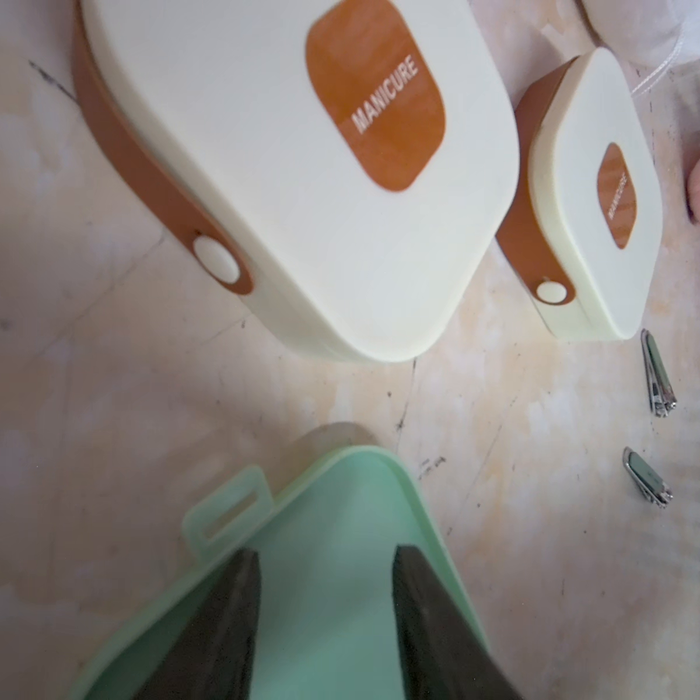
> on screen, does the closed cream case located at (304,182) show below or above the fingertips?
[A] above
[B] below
[A]
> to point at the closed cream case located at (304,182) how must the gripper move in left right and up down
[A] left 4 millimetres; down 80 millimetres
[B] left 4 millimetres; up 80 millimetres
[B]
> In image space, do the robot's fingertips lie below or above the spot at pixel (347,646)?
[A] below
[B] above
[B]
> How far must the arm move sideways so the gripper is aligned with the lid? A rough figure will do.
Right 3 millimetres.
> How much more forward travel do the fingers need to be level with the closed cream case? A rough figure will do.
24 millimetres.
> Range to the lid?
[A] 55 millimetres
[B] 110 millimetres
[B]
